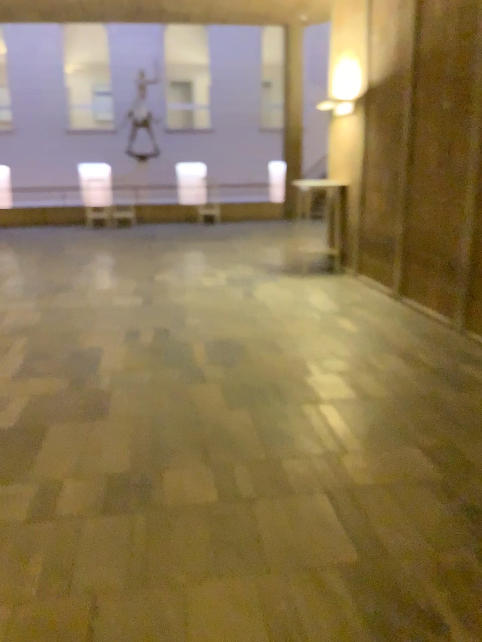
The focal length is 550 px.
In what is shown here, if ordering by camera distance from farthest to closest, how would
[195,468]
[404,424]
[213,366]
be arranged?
[213,366] → [404,424] → [195,468]

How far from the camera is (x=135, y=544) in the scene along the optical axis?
2.07 m

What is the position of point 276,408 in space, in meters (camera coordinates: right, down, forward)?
(0.21, 0.56, 3.24)

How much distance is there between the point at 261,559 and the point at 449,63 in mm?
4146

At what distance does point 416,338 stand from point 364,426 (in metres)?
1.74

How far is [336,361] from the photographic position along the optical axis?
3998 mm

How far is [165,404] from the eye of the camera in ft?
10.9

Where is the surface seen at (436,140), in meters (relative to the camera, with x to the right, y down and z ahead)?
(1.69, -1.49, 4.69)

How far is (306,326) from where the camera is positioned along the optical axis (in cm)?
485

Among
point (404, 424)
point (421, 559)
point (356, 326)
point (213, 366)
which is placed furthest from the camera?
point (356, 326)

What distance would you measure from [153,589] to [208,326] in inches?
123

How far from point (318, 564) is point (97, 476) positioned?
112cm

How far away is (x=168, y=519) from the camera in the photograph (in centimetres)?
221

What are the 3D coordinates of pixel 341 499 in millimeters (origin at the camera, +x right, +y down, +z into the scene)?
(435, 794, 2340)

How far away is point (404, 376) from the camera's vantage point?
3.70m

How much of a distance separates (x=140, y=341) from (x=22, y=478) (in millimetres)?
2036

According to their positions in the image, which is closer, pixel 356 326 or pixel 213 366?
pixel 213 366

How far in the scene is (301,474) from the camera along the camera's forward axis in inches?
99.9

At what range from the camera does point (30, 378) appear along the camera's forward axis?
3.76 m

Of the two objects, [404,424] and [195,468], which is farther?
[404,424]

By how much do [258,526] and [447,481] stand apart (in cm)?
92

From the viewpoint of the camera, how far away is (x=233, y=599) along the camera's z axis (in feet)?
5.92

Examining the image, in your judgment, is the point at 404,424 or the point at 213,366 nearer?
the point at 404,424
